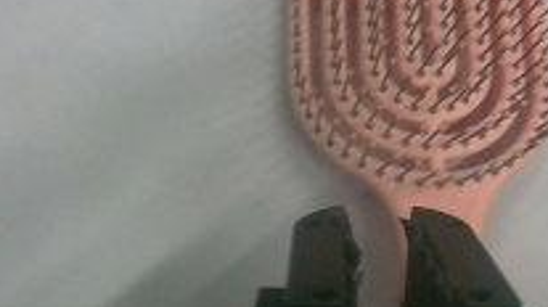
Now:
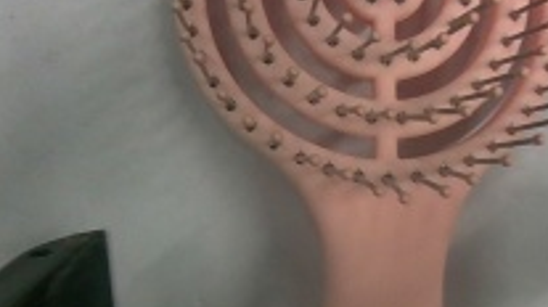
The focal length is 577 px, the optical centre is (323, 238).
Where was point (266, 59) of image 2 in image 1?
[353, 113]
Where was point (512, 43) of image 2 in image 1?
[519, 100]
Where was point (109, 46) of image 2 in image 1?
[243, 115]
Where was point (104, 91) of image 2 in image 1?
[239, 144]
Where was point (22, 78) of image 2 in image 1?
[184, 136]
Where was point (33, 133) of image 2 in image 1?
[188, 173]
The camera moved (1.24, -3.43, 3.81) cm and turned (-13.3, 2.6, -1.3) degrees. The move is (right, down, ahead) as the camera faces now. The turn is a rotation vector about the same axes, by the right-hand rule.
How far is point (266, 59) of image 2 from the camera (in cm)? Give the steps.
Same point in image 1: (353, 113)
Lens distortion: small
With the camera's turn undone = (353, 113) rotated by (13.3, -2.6, 1.3) degrees = (333, -37)
Parallax in y = -37 − 59 = -96 px
Pixels from centre = -37 − 238 = -275 px
Depth = (focal length × move down − pixels from centre × move ahead) / parallax = (577 × (-3.43) − (-275) × 3.81) / (-96) = (-1979.11 − (-1047.75)) / (-96) = -931.36 / (-96) = 9.7 cm
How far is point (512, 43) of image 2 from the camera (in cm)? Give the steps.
Same point in image 1: (519, 100)
Lens distortion: small
With the camera's turn undone = (519, 100) rotated by (13.3, -2.6, 1.3) degrees = (511, -45)
Parallax in y = -45 − 43 = -88 px
Pixels from centre = -45 − 238 = -283 px
Depth = (focal length × move down − pixels from centre × move ahead) / parallax = (577 × (-3.43) − (-283) × 3.81) / (-88) = (-1979.11 − (-1078.23)) / (-88) = -900.88 / (-88) = 10.2 cm
